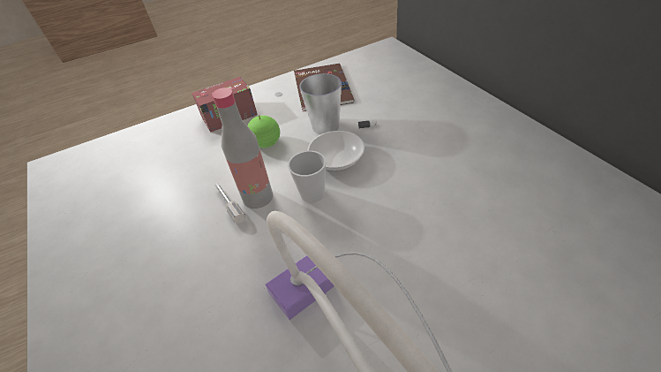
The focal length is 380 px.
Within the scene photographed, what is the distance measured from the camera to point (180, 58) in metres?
2.60

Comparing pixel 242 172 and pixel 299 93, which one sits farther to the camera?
pixel 299 93

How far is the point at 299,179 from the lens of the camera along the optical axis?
67.4 cm

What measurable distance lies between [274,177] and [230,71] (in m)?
1.85

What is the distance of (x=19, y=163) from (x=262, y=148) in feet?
5.72

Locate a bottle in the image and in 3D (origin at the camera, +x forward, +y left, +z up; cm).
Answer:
(242, 153), at (63.5, 14.6, 5.3)

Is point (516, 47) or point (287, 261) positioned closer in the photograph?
point (287, 261)

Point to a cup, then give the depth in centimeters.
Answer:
(311, 182), 67.8 centimeters

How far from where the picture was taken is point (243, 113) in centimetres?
93.0

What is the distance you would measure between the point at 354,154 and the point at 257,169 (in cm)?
22.5

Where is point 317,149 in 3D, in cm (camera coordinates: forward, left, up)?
(81.4, 2.9, 7.7)

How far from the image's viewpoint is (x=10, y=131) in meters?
2.15

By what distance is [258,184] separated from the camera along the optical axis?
69.1 centimetres

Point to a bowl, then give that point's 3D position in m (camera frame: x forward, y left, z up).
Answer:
(338,148), at (0.825, -0.017, 0.080)

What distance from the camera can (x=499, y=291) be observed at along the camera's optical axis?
1.835 ft

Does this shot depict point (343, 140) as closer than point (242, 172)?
No

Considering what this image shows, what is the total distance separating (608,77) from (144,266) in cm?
89.9

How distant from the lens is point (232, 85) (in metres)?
0.92

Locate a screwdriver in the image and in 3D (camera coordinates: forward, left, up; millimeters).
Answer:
(232,207), at (706, 180, -39)

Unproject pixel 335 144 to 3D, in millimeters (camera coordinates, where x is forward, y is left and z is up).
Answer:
(829, -11, 90)

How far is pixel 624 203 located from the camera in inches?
25.63
